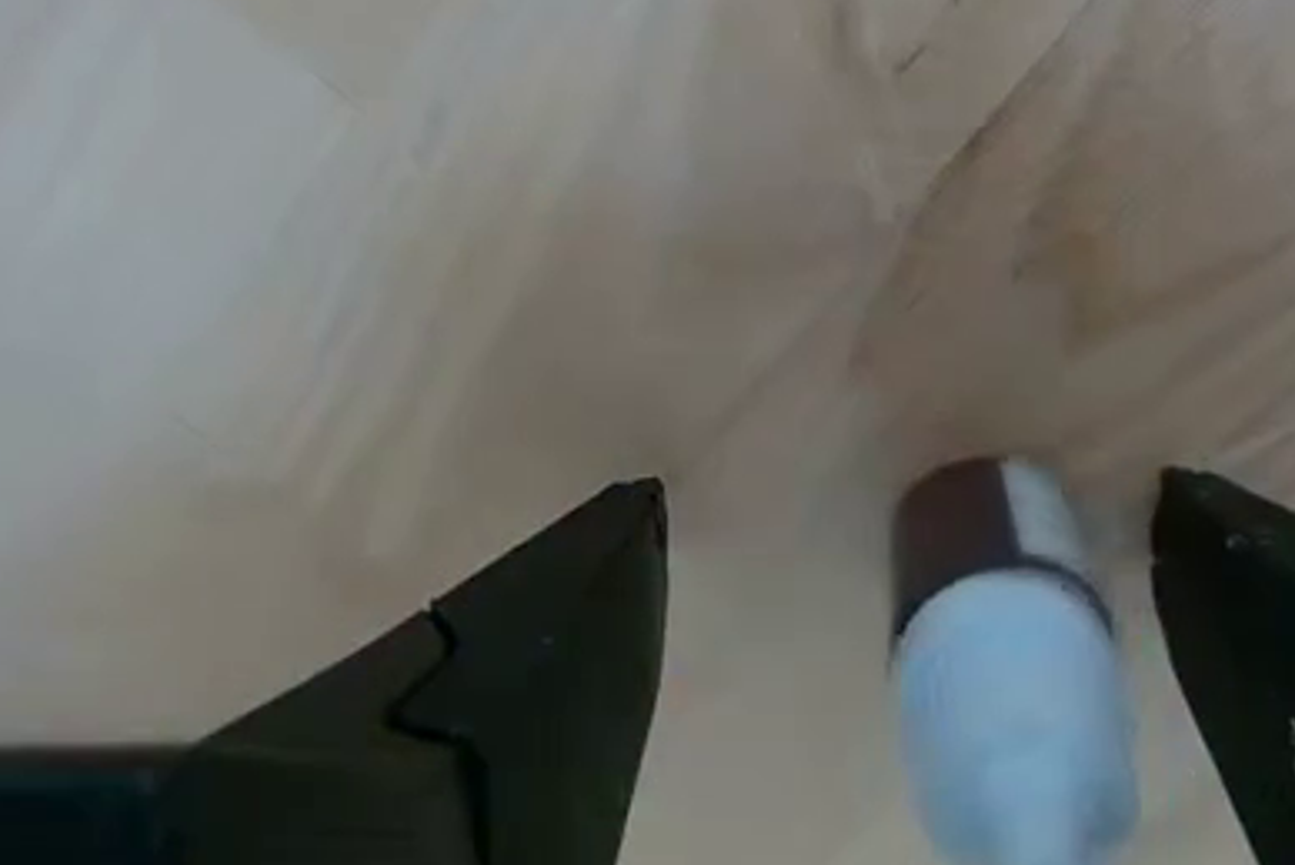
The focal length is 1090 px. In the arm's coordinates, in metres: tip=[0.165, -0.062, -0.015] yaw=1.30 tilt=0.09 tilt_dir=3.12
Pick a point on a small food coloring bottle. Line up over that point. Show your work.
Small food coloring bottle: at (1006, 669)
Going straight down, the gripper lands at: (903, 500)
Gap right in the picture ≈ 0.005 m
Gap up in the picture ≈ 0.000 m
Picture right, in the arm's axes = (cos(yaw), sin(yaw)) = (cos(1.30), sin(1.30)) = (0.267, 0.964)
Picture up, in the arm's axes = (-sin(yaw), cos(yaw)) = (-0.964, 0.267)
Move = gap right × picture right + gap up × picture up = 0.005 × (0.267, 0.964) + 0.000 × (-0.964, 0.267) = (0.001, 0.005) m
Goal = tip + move = (0.165, -0.062) + (0.001, 0.005) = (0.166, -0.057) m
Length of the move = √(0.001² + 0.005²) = 0.005 m
Already lined up (within 0.02 m)? 0.005 < 0.02, so yes
